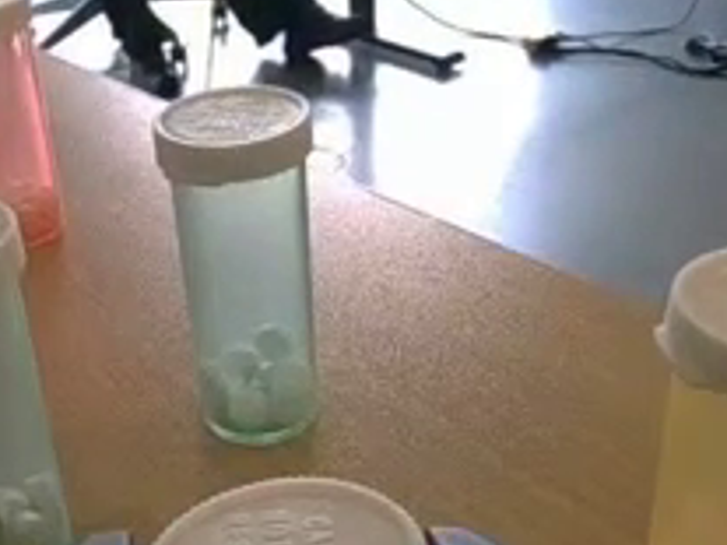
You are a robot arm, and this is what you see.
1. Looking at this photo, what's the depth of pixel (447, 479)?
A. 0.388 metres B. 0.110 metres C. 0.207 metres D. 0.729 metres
C
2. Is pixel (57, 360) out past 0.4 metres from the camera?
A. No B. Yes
A
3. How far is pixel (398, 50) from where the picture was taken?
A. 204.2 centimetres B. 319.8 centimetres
B
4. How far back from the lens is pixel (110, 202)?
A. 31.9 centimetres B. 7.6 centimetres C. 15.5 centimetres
A
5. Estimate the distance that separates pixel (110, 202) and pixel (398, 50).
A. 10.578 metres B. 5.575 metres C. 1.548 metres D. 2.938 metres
D
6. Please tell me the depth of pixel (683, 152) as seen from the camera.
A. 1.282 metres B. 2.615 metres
B
